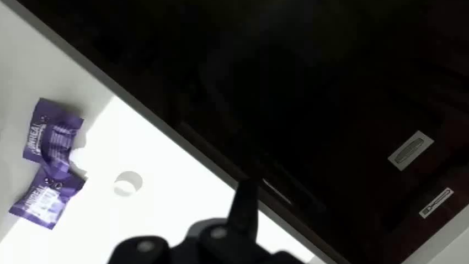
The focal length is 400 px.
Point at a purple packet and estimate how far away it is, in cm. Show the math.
Pixel: (57, 184)
Opposite edges: (30, 220), (64, 171)
Apparent size = sqrt((64 - 30)^2 + (220 - 171)^2) = 60 px
Physical size: about 6.7 cm
Distance = focal length * physical size / apparent size = 400 * 6.7 / 60 = 44.7 cm
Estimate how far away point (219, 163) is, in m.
0.552
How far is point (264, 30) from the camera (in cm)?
136.9
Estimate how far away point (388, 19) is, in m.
1.456
